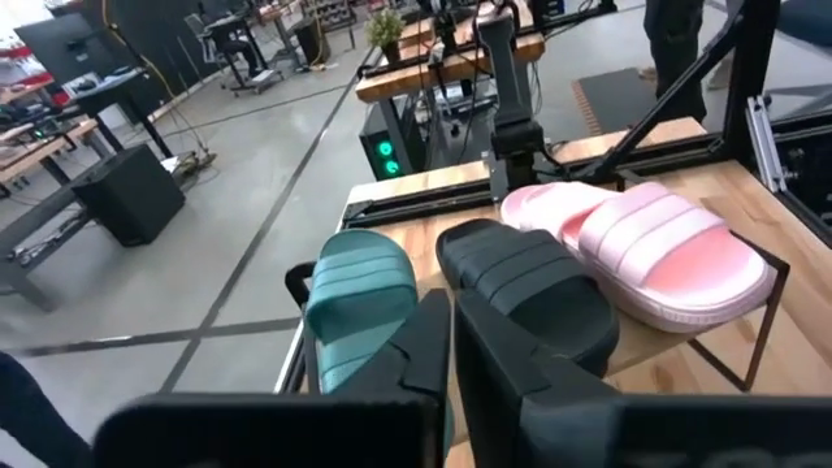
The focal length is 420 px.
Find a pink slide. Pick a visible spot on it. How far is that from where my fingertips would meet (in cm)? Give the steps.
Where the fingertips would meet: pixel (457, 311), depth ≈ 11.0 cm
Pink slide: pixel (657, 246), depth ≈ 32.0 cm
Forward = object depth − fingertip depth = 32.0 − 11.0 = 21.0 cm
Right of the fingertips ≈ 17.2 cm
Down from the fingertips ≈ -1.2 cm
Total distance = √(forward² + right² + down²) = √(21.0² + 17.2² + (-1.2)²) = 27.2 cm
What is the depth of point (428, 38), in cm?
195.4
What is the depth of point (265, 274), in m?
2.409
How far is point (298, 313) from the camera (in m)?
2.105
